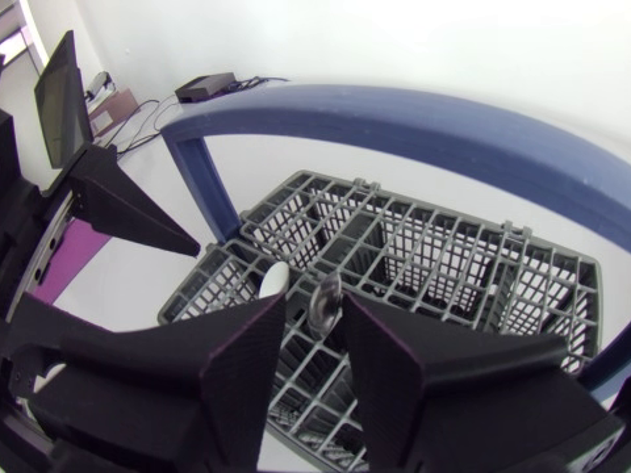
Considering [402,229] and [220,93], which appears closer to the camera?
[402,229]

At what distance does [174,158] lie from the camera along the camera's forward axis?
0.441 feet

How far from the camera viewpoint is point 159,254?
0.39 m

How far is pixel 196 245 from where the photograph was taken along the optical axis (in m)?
0.16

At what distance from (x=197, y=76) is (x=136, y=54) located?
628 millimetres

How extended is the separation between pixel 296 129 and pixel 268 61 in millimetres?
864

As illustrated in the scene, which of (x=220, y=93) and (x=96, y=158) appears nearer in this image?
(x=96, y=158)

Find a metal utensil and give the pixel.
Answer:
[327, 305]

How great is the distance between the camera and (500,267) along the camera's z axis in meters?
0.14

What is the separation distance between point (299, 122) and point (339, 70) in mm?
706

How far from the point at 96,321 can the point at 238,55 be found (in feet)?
2.83

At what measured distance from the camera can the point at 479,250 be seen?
140 millimetres

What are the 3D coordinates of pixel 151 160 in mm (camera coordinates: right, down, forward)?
(-401, -180, 637)

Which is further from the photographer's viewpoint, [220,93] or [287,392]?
[220,93]

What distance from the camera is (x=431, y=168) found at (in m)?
0.37

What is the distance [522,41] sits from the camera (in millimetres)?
345

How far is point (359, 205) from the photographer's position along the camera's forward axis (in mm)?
183

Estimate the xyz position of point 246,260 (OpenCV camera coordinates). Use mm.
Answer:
(-42, 15, 179)
